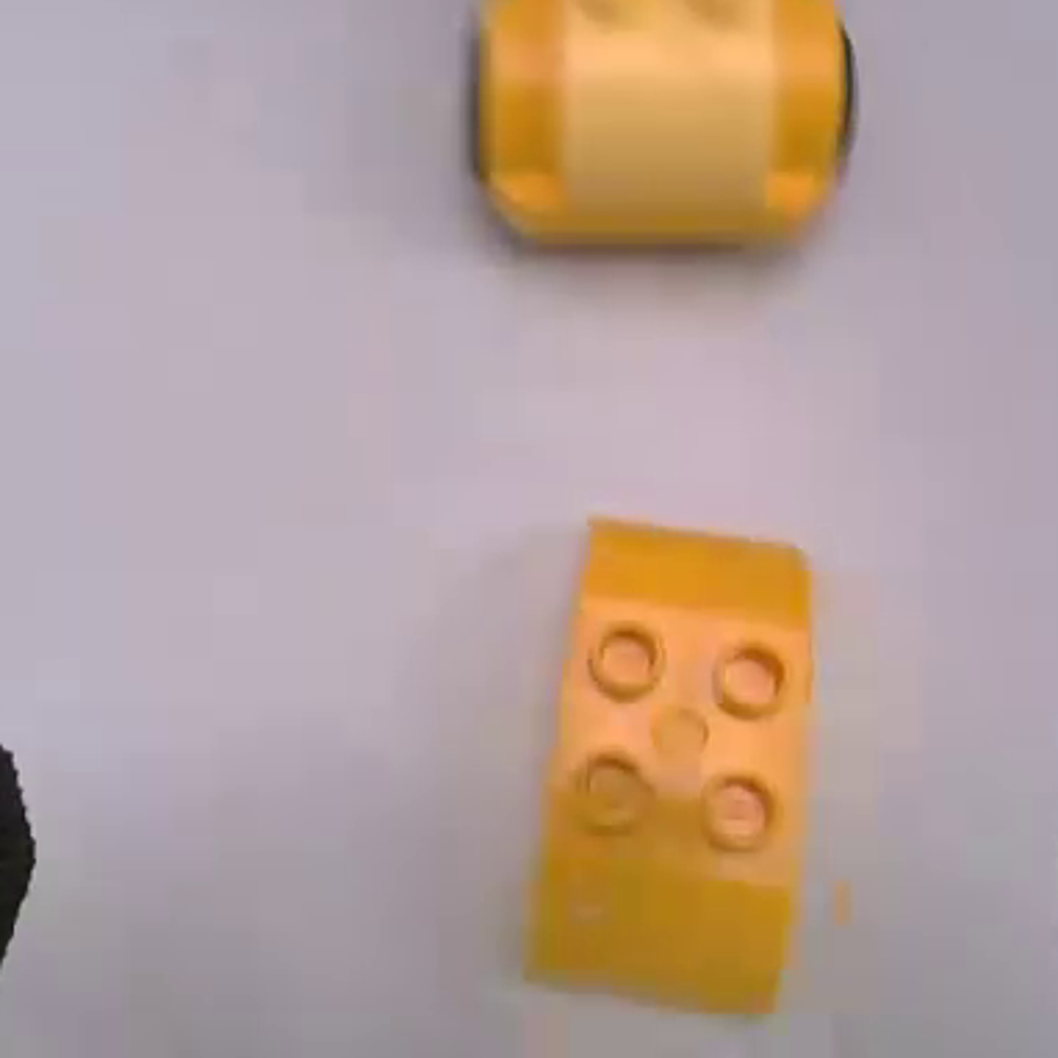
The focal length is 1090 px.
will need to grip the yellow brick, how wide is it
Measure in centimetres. 3.1 centimetres.
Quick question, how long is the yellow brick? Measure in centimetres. 5.9 centimetres.
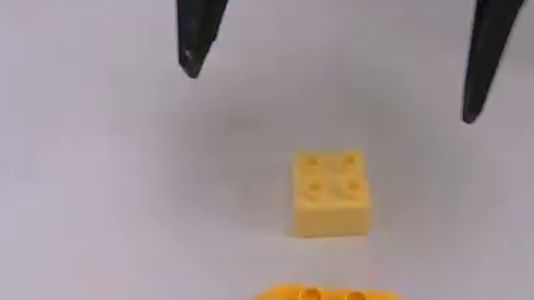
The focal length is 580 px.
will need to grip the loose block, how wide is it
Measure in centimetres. 3.4 centimetres.
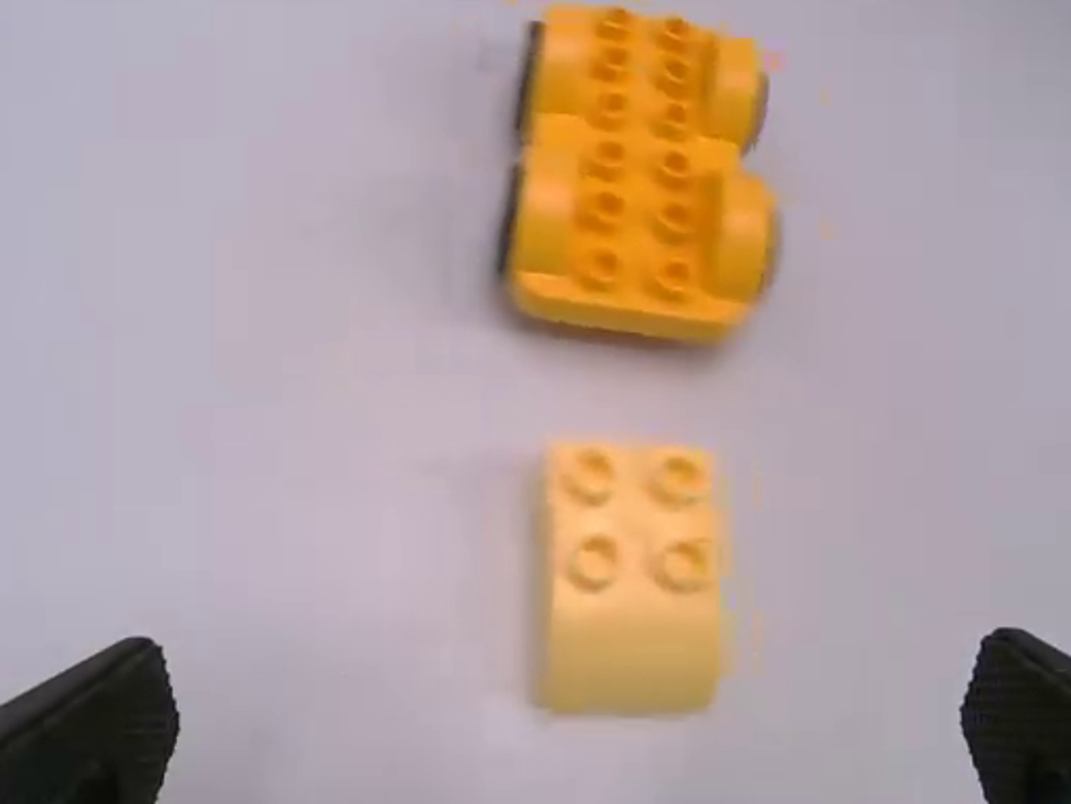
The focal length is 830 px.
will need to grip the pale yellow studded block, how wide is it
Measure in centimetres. 3.2 centimetres.
